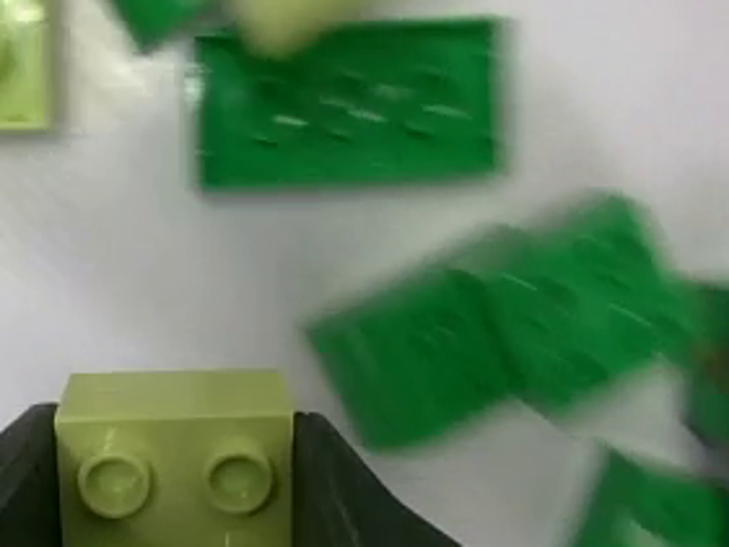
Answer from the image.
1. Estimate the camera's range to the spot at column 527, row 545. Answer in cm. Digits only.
24
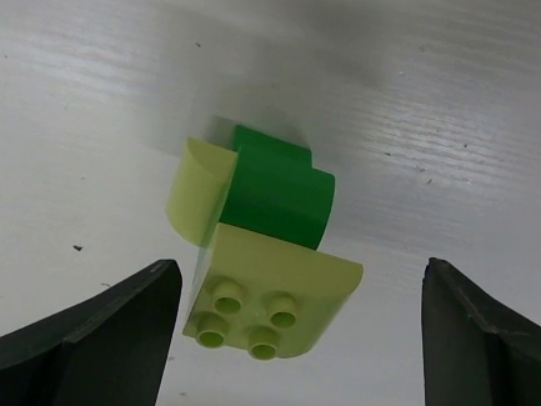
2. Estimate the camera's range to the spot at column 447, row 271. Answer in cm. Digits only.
13
